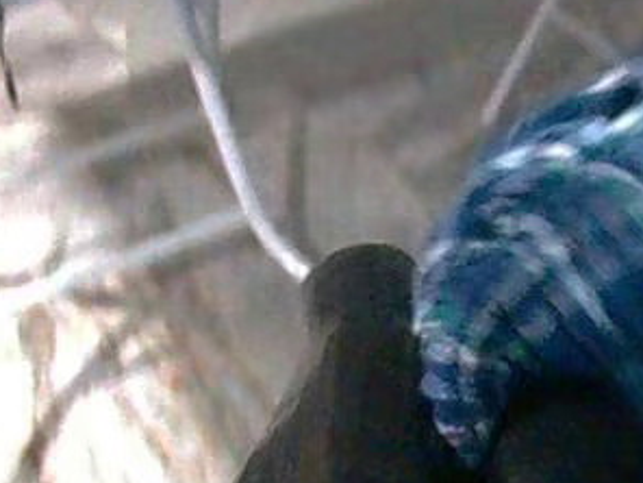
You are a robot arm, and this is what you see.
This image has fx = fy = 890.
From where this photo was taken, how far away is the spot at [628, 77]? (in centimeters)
It's about 7.3 cm away.
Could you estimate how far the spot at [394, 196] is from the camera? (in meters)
1.206 m, roughly.
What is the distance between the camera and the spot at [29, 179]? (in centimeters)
109.9 cm or so.
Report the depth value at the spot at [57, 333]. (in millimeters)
Roughly 1086 mm from the viewpoint.
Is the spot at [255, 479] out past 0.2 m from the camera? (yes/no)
No.
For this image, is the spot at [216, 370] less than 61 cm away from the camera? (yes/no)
No.
